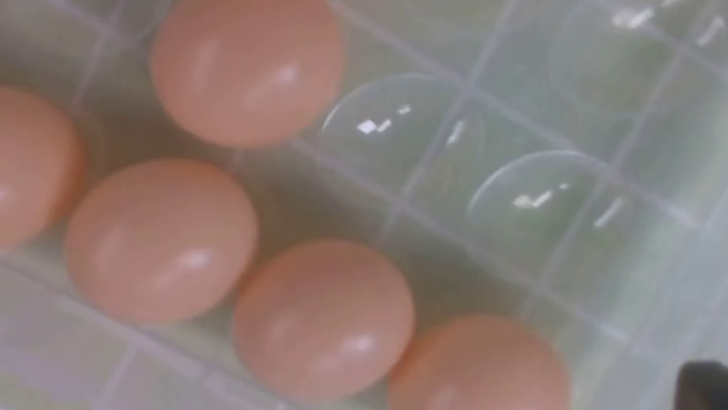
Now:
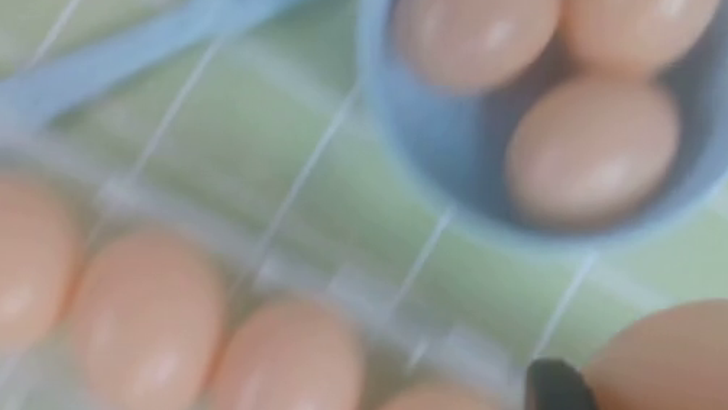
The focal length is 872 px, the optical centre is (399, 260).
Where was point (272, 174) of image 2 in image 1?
out of view
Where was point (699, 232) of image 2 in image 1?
out of view
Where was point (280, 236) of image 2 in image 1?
out of view
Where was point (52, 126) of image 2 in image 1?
out of view
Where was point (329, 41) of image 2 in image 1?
out of view
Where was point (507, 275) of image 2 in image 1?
out of view
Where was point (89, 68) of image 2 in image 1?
out of view
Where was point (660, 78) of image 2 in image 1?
out of view
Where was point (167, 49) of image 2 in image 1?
out of view
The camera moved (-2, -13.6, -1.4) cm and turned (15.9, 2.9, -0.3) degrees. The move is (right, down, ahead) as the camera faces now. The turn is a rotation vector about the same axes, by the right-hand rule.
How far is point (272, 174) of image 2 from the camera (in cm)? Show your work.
Same point in image 1: out of view, so can't triangulate
Estimated depth ≈ 29.5 cm
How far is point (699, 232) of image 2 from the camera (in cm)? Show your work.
Same point in image 1: out of view, so can't triangulate
Estimated depth ≈ 29.3 cm
